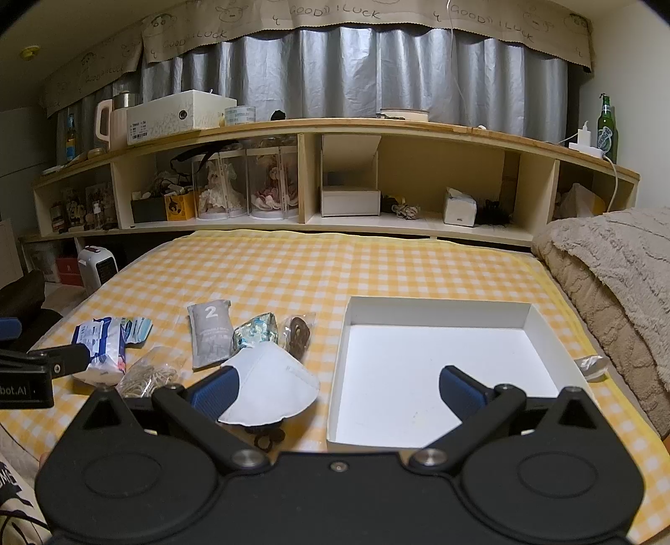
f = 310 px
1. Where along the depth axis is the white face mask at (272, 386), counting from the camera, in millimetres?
about 326 millimetres
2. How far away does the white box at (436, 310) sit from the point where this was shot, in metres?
about 0.496 metres
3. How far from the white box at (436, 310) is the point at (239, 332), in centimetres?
about 31.0 centimetres
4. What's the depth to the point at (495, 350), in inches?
about 17.6 inches
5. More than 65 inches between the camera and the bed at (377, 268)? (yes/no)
no
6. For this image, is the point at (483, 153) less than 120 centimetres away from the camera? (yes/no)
yes
